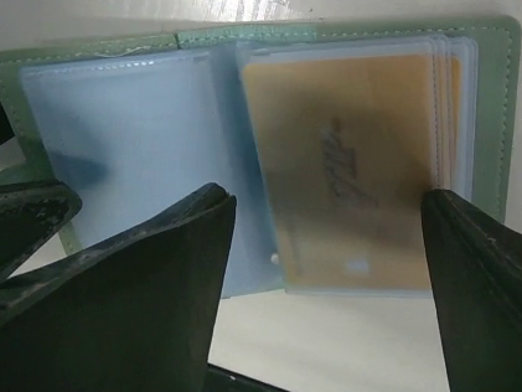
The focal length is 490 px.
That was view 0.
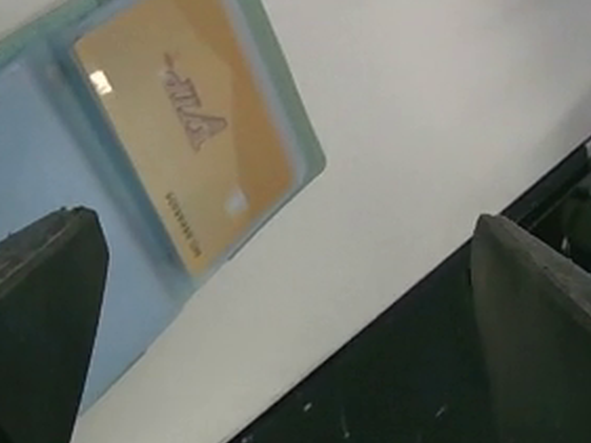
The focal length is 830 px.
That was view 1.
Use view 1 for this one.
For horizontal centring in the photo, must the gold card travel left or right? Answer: right
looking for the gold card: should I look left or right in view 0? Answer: right
